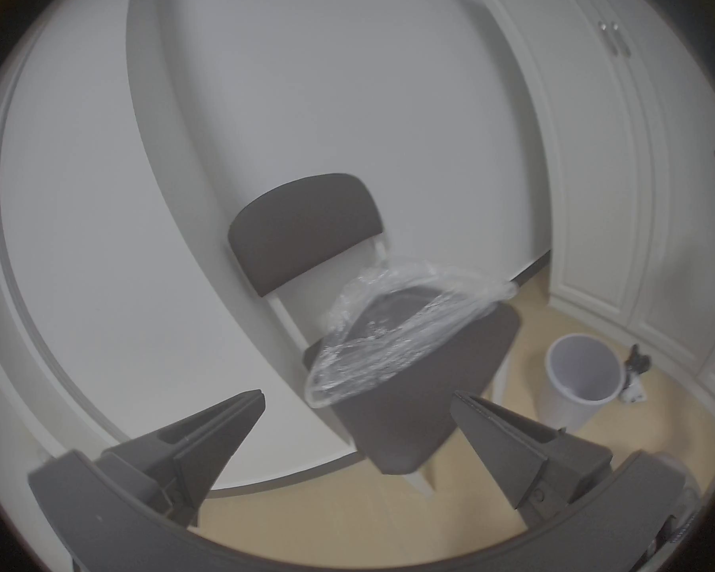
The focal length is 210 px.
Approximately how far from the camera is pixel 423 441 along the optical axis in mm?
220

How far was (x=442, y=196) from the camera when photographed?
2.175 feet

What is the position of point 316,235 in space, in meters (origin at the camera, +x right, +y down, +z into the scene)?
(-0.097, -0.118, 0.471)

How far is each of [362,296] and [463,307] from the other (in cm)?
19.8

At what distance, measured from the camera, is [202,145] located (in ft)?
1.320

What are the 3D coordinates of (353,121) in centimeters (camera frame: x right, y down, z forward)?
(-1.0, -47.8, 50.1)

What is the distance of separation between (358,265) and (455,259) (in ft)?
1.327

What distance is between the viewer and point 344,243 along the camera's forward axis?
51.2 centimetres

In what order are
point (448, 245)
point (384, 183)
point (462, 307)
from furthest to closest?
point (448, 245) → point (384, 183) → point (462, 307)

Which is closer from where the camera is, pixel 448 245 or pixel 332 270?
pixel 332 270

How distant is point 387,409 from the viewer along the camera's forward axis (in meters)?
0.276

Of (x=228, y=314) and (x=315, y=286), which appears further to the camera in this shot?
(x=315, y=286)

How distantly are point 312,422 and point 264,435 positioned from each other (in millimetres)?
137

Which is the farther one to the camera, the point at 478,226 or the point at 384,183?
the point at 478,226

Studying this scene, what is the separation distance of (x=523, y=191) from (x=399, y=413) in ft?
3.683

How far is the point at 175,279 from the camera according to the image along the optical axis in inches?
10.25

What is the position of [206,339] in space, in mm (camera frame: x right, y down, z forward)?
(-270, 95, 307)

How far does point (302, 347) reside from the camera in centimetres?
50.4

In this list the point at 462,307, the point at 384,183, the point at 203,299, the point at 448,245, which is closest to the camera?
the point at 203,299

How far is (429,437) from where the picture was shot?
22.2 centimetres

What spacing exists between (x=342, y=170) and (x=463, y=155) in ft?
1.534

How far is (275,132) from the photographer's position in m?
0.454

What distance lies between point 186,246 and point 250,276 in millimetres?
167
